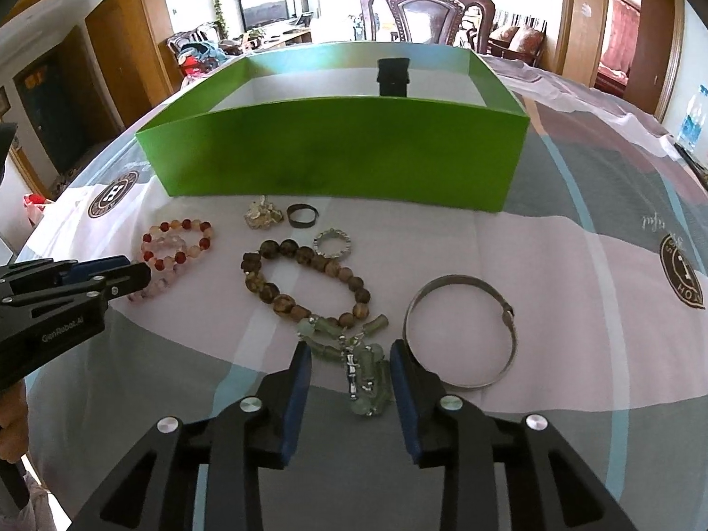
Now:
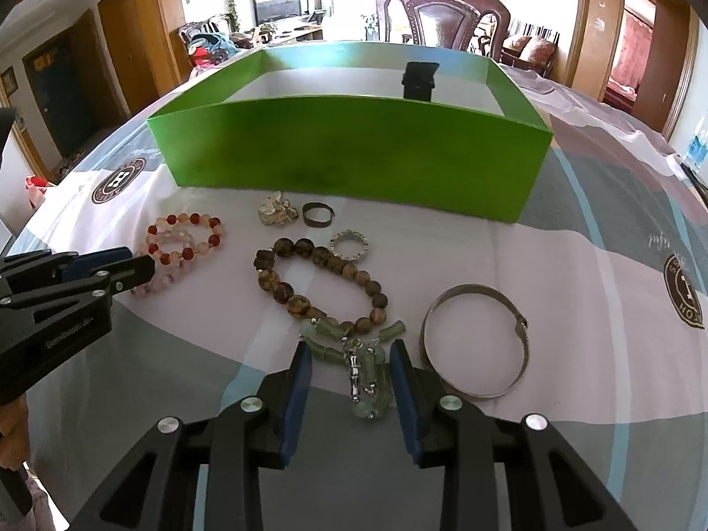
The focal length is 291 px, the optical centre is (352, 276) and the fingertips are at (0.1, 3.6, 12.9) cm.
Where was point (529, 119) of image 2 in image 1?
[508, 107]
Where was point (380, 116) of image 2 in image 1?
[359, 115]
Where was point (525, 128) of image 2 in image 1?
[503, 115]
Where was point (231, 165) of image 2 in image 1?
[218, 173]
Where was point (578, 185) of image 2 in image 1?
[566, 171]
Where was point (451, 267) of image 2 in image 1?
[435, 259]
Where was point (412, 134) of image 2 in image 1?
[387, 130]
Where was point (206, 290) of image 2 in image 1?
[197, 293]
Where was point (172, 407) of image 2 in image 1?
[169, 407]
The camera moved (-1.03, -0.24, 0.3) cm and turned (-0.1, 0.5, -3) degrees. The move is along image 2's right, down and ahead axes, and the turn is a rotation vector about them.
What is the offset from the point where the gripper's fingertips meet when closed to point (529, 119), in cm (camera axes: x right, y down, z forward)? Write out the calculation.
Same point in image 1: (508, 107)
Lens distortion: too large to triangulate
Depth by eye ≈ 14.4 cm
Right of the camera ≈ 11.6 cm
Down from the camera ≈ -10.2 cm
From the fingertips = (right, down, depth) - fingertips = (11.6, -10.2, 14.4) - (0.1, 3.6, 12.9) = (11.5, -13.8, 1.5) cm
Would closing now pinch that exact spot? no
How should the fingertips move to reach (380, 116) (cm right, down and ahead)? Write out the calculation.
Same point in image 1: (359, 115)
Lens distortion: too large to triangulate
Depth by eye ≈ 13.7 cm
Right of the camera ≈ 1.5 cm
Down from the camera ≈ -8.4 cm
From the fingertips = (right, down, depth) - fingertips = (1.5, -8.4, 13.7) - (0.1, 3.6, 12.9) = (1.4, -12.0, 0.8) cm
Would closing now pinch that exact spot? no
